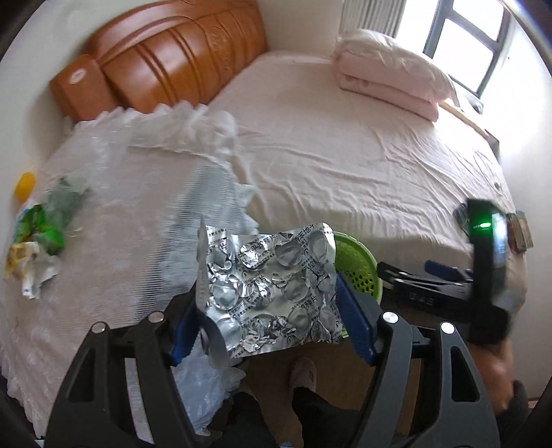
Q: Measure how far the bed at 345,155 and the crumpled silver blister sheet at 273,289 are from each other.
A: Roughly 706 mm.
Q: Estimate how far from the lens the bed at 345,155 is.
A: Roughly 708 mm.
Q: Quick one: depth of the crumpled silver blister sheet at 273,289?
A: Roughly 118 mm.
Q: farther from camera: the surface at 114,109 than the surface at 232,127? (yes/no)
A: Yes.
